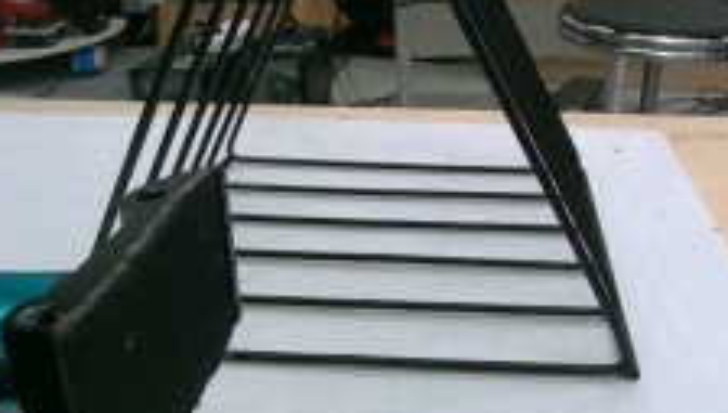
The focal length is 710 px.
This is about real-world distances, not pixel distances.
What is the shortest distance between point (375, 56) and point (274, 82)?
1.279 metres

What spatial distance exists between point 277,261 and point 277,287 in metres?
0.019

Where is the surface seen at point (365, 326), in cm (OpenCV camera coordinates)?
(0.1, 4.3, 25.6)

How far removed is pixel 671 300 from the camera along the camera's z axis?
25.7cm

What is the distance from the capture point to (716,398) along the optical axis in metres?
0.210

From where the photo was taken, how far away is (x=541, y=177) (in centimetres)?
19.6

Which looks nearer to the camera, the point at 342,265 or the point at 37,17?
the point at 342,265

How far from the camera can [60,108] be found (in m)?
0.534

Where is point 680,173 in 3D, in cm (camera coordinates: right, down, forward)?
(16.7, -1.7, 35.6)

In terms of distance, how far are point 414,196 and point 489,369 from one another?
0.424ft

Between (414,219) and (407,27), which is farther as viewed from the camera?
(407,27)

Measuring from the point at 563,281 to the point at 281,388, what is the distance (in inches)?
4.56

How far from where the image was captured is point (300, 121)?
44.6cm

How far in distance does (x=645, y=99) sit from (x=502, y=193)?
2.881 feet

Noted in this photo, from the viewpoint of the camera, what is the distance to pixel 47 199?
1.177ft

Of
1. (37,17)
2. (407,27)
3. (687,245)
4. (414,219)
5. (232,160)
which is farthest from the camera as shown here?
(37,17)

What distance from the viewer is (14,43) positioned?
2.779 m

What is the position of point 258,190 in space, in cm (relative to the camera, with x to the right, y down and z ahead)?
(-5.1, -0.8, 35.9)

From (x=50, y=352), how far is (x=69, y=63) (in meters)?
3.135

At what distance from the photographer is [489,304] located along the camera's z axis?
0.261 m

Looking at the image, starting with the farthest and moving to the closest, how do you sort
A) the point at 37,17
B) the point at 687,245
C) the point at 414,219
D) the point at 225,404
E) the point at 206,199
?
1. the point at 37,17
2. the point at 414,219
3. the point at 687,245
4. the point at 225,404
5. the point at 206,199

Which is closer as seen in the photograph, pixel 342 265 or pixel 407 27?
pixel 342 265

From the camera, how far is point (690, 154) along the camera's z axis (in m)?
0.416
